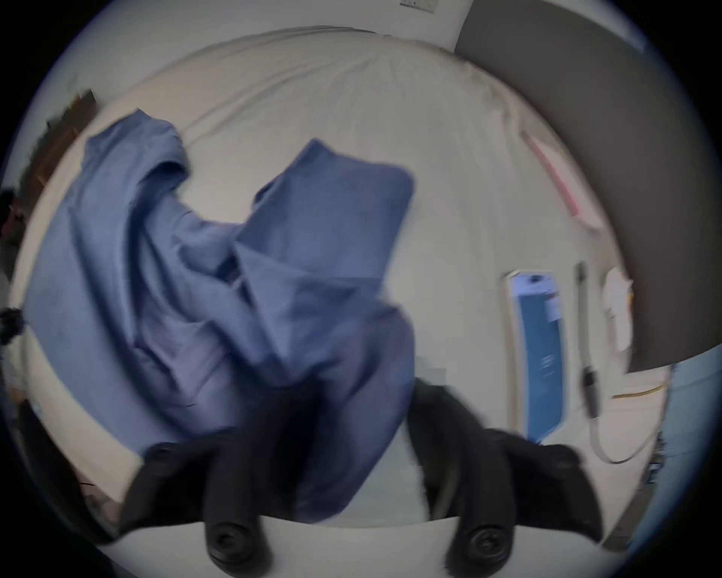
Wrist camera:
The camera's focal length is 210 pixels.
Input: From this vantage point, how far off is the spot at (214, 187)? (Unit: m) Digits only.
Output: 0.143
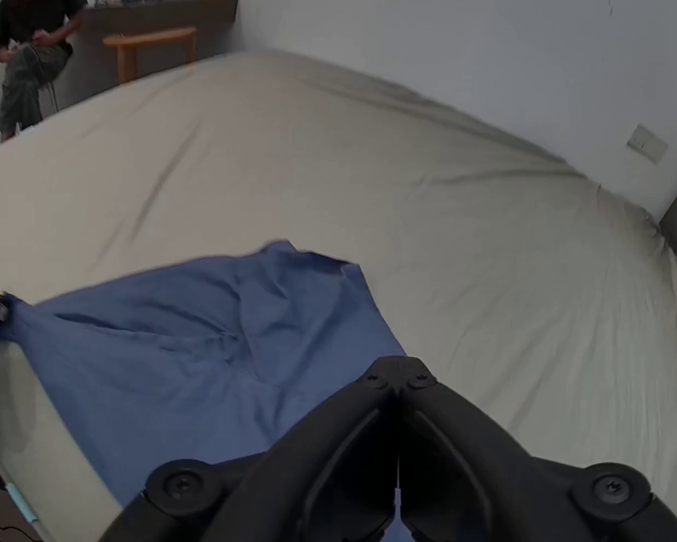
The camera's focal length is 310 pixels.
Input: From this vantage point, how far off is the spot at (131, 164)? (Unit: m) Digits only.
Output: 0.522
